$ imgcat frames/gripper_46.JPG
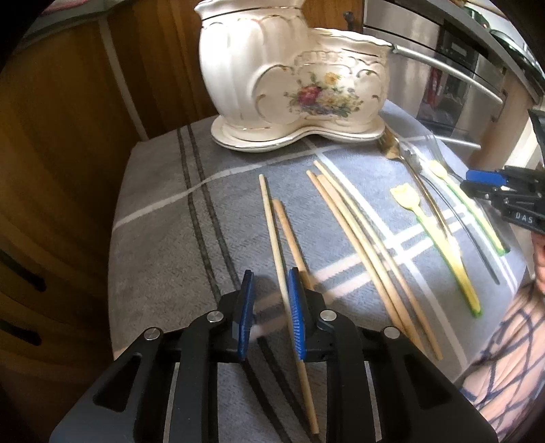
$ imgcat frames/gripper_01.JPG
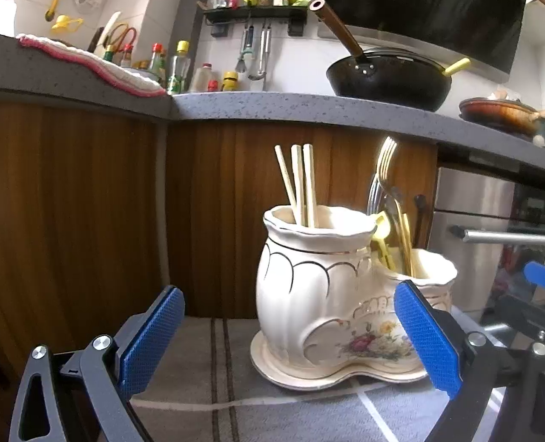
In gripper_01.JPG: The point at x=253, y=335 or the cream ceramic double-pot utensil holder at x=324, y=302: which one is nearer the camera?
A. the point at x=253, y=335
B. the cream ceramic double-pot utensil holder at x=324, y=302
B.
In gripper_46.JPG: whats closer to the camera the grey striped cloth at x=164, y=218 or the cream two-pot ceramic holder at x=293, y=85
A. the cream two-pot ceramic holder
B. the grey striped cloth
A.
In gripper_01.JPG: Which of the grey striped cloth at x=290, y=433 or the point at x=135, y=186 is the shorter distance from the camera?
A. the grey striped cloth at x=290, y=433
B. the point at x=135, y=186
A.
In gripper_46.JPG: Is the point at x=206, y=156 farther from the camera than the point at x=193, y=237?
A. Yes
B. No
A.
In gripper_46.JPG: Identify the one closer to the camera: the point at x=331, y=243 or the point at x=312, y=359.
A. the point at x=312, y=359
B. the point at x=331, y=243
A.
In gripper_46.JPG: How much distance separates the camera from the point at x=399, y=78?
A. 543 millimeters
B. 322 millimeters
B.
